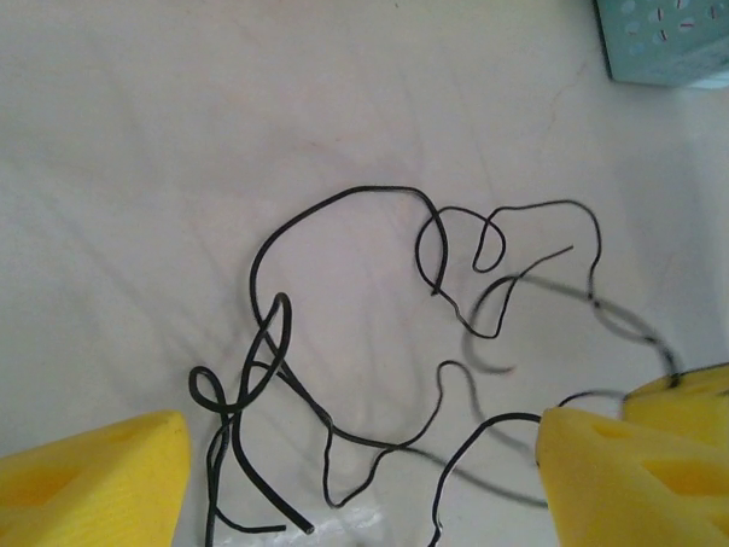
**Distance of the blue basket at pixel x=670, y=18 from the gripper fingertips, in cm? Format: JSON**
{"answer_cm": 35}

